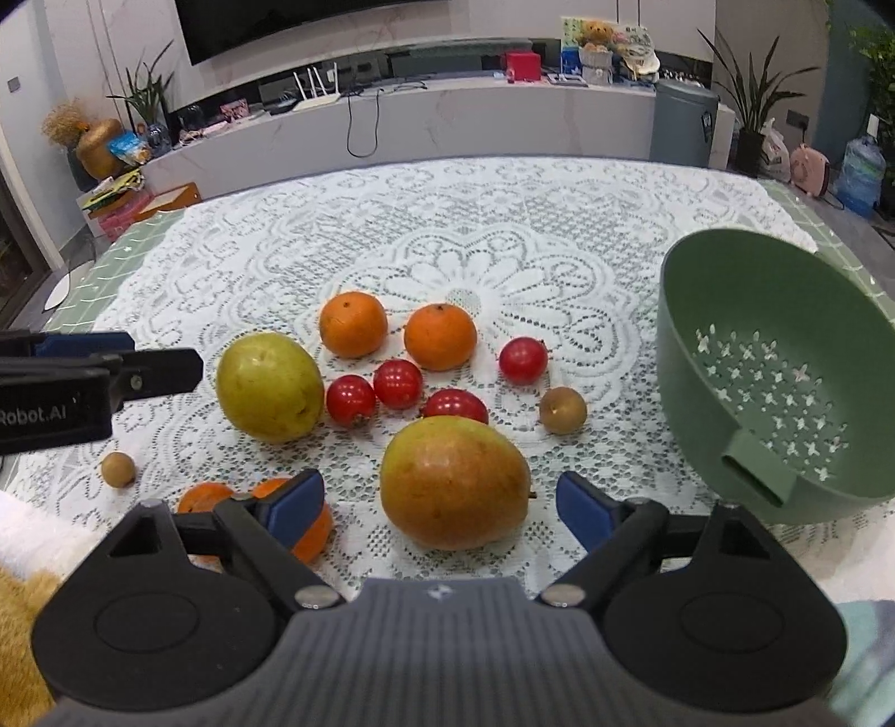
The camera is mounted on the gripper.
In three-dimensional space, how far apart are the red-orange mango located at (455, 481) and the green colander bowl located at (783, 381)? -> 260mm.
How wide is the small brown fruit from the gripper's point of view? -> 27mm.
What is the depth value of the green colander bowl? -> 232mm.
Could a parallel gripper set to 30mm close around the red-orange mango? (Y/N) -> N.
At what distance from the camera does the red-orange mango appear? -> 163mm.
